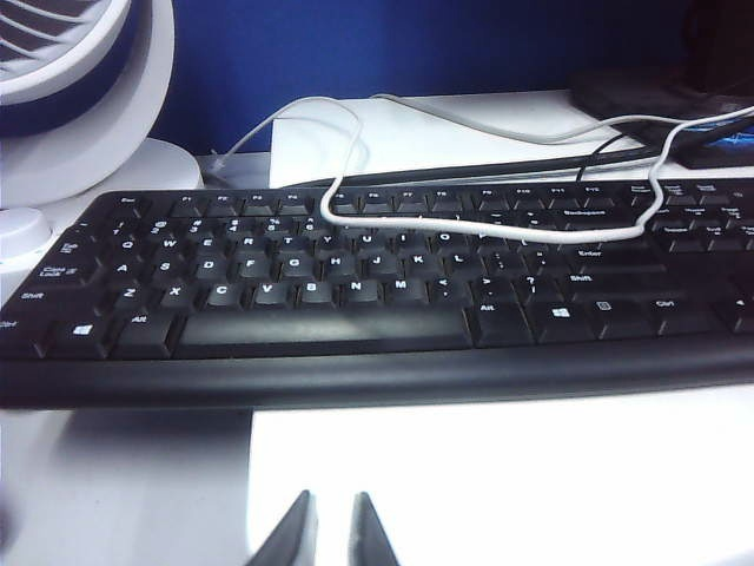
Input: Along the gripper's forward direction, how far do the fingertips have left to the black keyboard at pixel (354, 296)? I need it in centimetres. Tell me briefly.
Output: I'd say 13.0 centimeters.
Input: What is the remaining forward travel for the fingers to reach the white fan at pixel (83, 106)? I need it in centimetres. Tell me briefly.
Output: 31.7 centimeters forward.
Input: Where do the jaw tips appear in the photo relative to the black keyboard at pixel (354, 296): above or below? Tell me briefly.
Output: The jaw tips appear below the black keyboard at pixel (354, 296) in the photo.
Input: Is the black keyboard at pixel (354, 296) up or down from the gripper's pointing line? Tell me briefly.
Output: Move the gripper down.
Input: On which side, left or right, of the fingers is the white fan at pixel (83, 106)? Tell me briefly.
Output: From what I can see, left.
